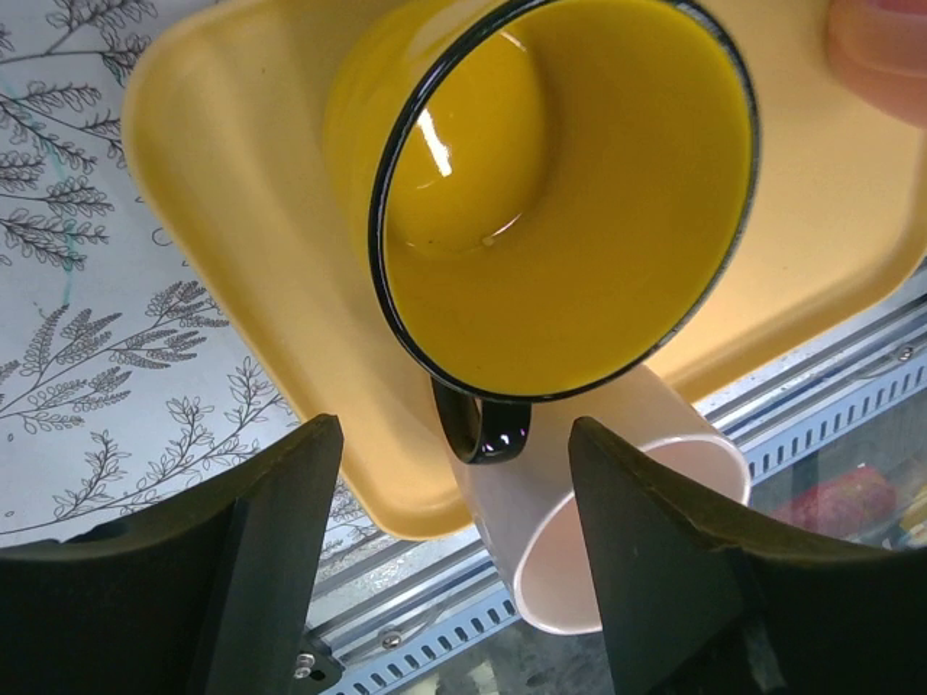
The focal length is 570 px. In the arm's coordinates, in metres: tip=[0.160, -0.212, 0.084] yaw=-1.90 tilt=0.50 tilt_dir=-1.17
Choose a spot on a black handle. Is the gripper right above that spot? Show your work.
Black handle: pixel (484, 430)
Going straight down, the gripper lands at: (383, 312)
Gap right in the picture ~ 0.007 m
Gap up in the picture ~ -0.001 m
Picture right, in the arm's axes = (cos(yaw), sin(yaw)) = (cos(-1.90), sin(-1.90)) = (-0.323, -0.946)
Picture up, in the arm's axes = (-sin(yaw), cos(yaw)) = (0.946, -0.323)
Move = gap right * picture right + gap up * picture up = 0.007 * (-0.323, -0.946) + (-0.001) * (0.946, -0.323) = (-0.003, -0.006) m
Target = tip + move = (0.160, -0.212) + (-0.003, -0.006) = (0.157, -0.218) m
Distance to move = sqrt((-0.003)**2 + (-0.006)**2) = 0.007 m
Lined up (within 0.02 m)? 0.007 < 0.02, so yes
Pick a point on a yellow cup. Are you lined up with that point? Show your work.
Yellow cup: pixel (542, 159)
Going straight down, the gripper lands at: (383, 312)
Gap right in the picture ~ 0.054 m
Gap up in the picture ~ 0.051 m
Picture right, in the arm's axes = (cos(yaw), sin(yaw)) = (cos(-1.90), sin(-1.90)) = (-0.323, -0.946)
Picture up, in the arm's axes = (-sin(yaw), cos(yaw)) = (0.946, -0.323)
Move = gap right * picture right + gap up * picture up = 0.054 * (-0.323, -0.946) + 0.051 * (0.946, -0.323) = (0.031, -0.068) m
Target = tip + move = (0.160, -0.212) + (0.031, -0.068) = (0.191, -0.280) m
Distance to move = sqrt(0.031**2 + (-0.068)**2) = 0.075 m
Lined up (within 0.02 m)? 0.075 >= 0.02, so no
